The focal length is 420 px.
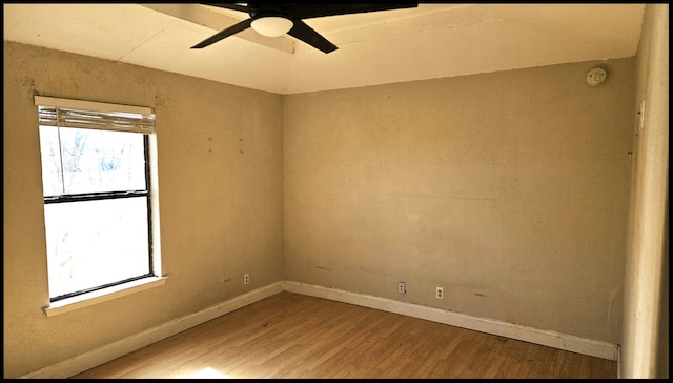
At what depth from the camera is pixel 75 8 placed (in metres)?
2.38

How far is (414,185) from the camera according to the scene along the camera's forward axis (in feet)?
13.3

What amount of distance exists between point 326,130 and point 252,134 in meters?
0.79

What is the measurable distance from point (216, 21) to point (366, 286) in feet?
9.50

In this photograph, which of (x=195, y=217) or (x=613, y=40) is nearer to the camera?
(x=613, y=40)

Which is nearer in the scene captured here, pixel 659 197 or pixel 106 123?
pixel 659 197

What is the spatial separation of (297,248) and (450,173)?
6.63ft

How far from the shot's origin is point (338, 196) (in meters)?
4.55

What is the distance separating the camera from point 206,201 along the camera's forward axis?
3.99 metres

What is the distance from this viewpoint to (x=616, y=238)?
319cm

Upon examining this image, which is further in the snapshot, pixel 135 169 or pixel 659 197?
pixel 135 169

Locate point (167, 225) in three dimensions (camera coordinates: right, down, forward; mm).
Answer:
(-1471, 298, 3652)

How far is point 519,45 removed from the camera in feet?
9.93

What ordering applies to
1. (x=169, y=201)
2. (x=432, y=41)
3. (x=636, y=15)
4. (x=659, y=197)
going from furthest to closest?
1. (x=169, y=201)
2. (x=432, y=41)
3. (x=636, y=15)
4. (x=659, y=197)

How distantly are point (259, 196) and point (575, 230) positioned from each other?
3036 millimetres

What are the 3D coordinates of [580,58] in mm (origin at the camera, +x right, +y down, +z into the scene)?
(1848, -1006, 3168)

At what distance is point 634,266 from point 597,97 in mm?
1477

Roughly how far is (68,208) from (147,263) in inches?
31.9

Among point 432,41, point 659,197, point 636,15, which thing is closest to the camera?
point 659,197

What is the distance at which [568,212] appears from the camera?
335 centimetres

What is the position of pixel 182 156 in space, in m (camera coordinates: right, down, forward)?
(-1.37, -0.31, 3.74)

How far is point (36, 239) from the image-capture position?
2844 millimetres

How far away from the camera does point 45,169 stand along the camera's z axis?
2943mm
